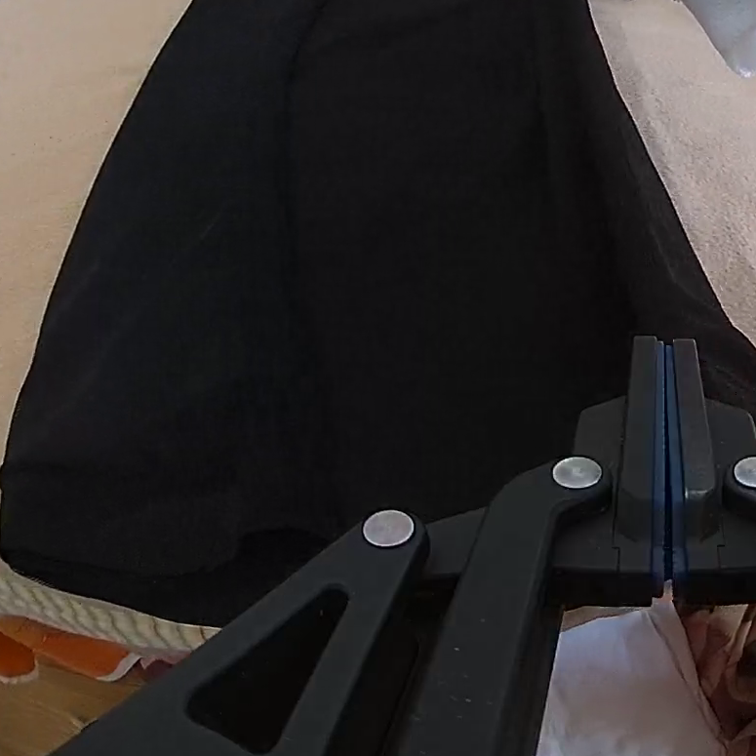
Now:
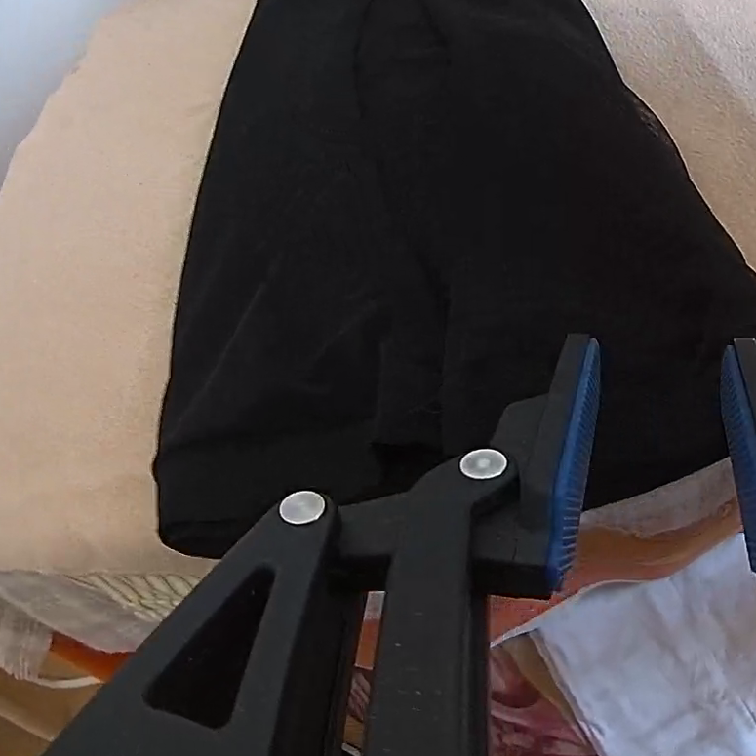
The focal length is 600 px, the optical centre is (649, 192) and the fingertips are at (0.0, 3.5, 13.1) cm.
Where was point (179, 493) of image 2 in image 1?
[26, 511]
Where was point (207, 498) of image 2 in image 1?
[57, 523]
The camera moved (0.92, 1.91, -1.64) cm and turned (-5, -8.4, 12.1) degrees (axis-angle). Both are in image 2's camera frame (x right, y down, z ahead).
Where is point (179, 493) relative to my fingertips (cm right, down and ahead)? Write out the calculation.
In image 1: (26, 511)
Lens distortion: too large to triangulate
Depth: about 12.3 cm
Right of the camera: about -14.4 cm
Down from the camera: about 9.2 cm
Offset = (right, down, depth) - fingertips = (-14.4, 9.2, 12.3) - (0.0, 3.5, 13.1) = (-14.4, 5.7, -0.8) cm
Would closing now pinch that exact spot? no
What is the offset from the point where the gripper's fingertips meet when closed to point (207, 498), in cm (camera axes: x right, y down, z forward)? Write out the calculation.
In image 1: (57, 523)
Lens distortion: too large to triangulate
Depth: about 12.4 cm
Right of the camera: about -13.1 cm
Down from the camera: about 9.1 cm
Offset = (right, down, depth) - fingertips = (-13.1, 9.1, 12.4) - (0.0, 3.5, 13.1) = (-13.1, 5.6, -0.7) cm
Would closing now pinch that exact spot? no
